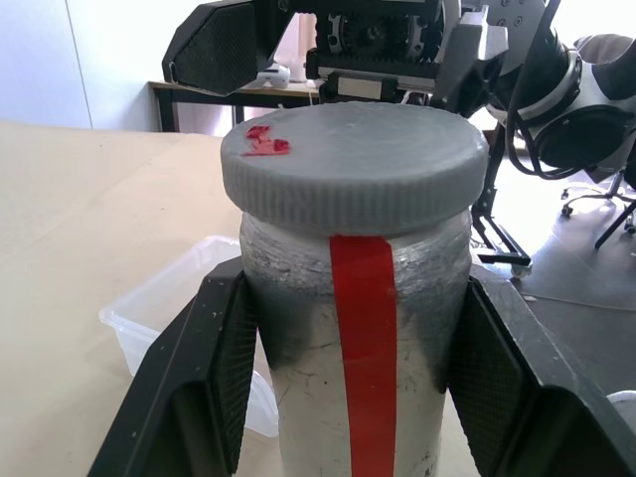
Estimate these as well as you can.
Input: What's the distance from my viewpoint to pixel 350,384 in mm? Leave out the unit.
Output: 72
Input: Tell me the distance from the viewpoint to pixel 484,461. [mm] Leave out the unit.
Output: 70
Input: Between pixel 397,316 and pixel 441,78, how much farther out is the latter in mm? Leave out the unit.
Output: 44
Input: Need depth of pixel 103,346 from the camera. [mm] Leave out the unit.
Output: 238
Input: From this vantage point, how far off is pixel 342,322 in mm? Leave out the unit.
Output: 66
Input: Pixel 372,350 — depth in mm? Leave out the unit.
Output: 68
